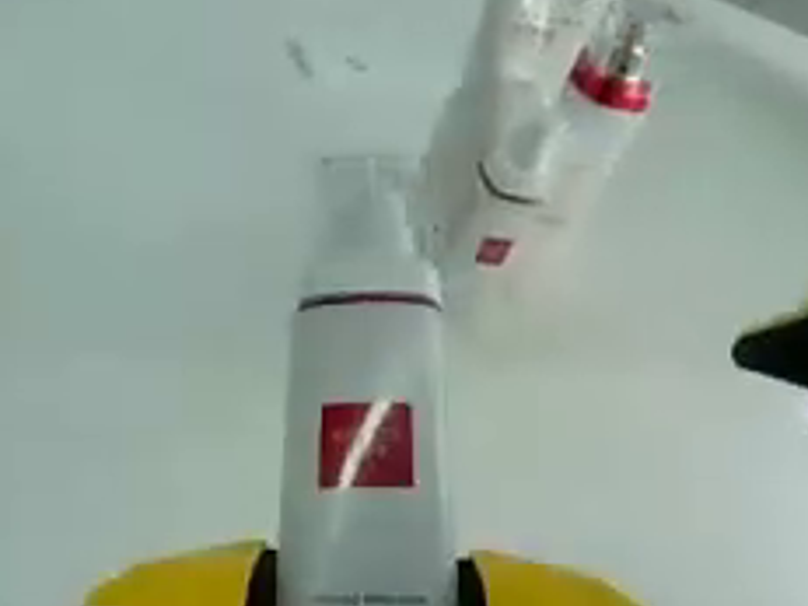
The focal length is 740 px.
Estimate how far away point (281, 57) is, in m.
0.52
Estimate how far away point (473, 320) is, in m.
0.37
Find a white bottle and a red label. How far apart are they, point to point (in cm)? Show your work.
White bottle: at (369, 565), depth ≈ 9.6 cm
Red label: at (362, 432), depth ≈ 11.1 cm
Offset across the image ≈ 1.6 cm
Depth offset = 11.1 − 9.6 = 1.5 cm
Total distance = √(offset across the image² + depth offset²) = √(1.6² + 1.5²) = 2.2 cm
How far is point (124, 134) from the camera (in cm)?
39.7
